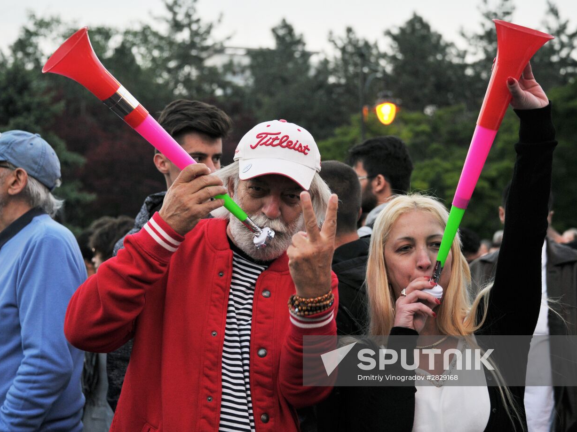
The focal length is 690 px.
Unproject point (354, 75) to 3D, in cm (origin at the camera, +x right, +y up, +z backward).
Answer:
(444, 948, -4656)

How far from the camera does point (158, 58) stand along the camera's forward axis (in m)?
50.0

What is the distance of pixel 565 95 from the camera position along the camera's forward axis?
3500cm

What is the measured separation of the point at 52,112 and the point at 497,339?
90.8ft

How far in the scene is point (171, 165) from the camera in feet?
13.7

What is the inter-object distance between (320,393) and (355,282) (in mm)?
1056

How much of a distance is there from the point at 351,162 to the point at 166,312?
304 centimetres

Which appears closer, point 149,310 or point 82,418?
point 149,310

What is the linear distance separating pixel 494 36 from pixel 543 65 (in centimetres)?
343

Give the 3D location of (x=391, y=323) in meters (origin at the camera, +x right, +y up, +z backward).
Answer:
(0.42, -0.44, -2.81)

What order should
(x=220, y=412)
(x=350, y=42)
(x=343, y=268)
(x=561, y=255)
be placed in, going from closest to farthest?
(x=220, y=412) < (x=343, y=268) < (x=561, y=255) < (x=350, y=42)

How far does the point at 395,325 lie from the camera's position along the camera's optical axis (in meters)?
2.60

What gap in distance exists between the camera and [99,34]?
164ft

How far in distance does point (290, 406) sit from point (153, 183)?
32.0 meters

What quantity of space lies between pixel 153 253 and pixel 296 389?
2.28 feet

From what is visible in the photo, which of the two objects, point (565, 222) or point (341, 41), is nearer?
point (565, 222)

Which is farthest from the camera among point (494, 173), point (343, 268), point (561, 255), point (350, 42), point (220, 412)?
point (350, 42)

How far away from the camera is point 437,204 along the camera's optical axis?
3.01 metres

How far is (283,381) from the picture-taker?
2432 millimetres

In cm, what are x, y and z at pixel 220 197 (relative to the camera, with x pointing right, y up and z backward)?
(-25, 7, -252)

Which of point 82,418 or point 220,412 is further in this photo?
point 82,418

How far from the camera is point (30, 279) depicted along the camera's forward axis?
10.8 ft

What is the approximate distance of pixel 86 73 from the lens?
2.48 m
